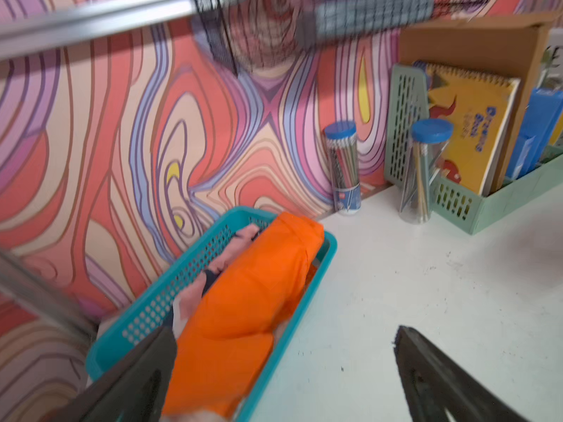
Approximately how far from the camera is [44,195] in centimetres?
37.7

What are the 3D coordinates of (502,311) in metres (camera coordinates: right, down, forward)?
(0.354, 0.150, 0.378)

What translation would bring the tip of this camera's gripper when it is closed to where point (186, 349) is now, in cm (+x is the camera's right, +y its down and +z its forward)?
(-11.2, 10.3, 18.4)

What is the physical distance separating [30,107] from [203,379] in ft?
1.338

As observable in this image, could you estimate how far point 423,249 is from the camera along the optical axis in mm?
491

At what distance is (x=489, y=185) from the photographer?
433 mm

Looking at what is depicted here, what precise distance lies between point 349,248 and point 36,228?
22.87 inches

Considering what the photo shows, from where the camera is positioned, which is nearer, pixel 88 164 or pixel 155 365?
pixel 155 365

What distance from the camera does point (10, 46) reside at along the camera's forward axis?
26.7cm

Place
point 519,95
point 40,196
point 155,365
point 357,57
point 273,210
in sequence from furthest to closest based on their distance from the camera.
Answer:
1. point 273,210
2. point 357,57
3. point 40,196
4. point 519,95
5. point 155,365

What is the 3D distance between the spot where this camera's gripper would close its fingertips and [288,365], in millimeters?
347

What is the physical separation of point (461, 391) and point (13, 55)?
1.529ft

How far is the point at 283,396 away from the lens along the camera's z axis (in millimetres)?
360

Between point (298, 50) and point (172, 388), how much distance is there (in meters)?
0.518

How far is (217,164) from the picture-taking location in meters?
0.477

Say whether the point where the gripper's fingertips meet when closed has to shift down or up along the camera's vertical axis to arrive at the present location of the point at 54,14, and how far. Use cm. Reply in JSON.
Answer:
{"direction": "up", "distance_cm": 26.3}

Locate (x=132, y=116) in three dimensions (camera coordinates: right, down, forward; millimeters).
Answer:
(-238, -142, 375)

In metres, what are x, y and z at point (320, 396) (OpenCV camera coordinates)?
(0.057, 0.255, 0.350)

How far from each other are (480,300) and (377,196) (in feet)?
1.018

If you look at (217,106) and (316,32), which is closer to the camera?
(316,32)

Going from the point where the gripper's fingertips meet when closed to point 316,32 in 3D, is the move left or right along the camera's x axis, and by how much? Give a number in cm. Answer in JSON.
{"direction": "right", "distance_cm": 3.8}

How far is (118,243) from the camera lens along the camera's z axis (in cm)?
46.4

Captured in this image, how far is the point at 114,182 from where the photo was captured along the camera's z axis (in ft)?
1.349

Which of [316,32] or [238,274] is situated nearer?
[316,32]

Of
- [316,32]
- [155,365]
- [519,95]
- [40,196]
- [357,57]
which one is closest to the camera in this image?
[155,365]

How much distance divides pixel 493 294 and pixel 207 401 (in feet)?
1.537

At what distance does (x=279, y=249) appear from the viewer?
358 millimetres
